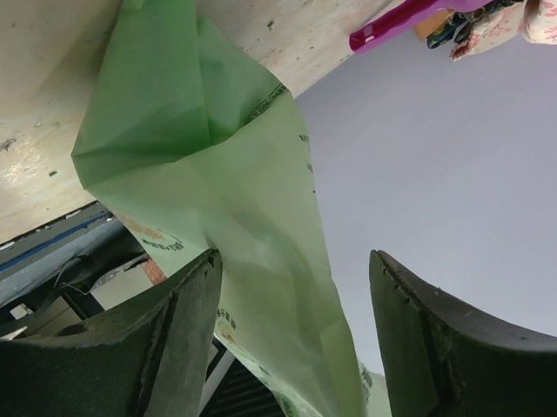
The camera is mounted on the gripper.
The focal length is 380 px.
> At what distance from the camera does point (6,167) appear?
0.165 m
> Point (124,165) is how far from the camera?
0.145 m
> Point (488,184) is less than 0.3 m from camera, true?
No
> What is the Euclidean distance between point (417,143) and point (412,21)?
0.387 m
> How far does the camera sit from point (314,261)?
0.150 m
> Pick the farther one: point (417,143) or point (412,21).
Point (417,143)
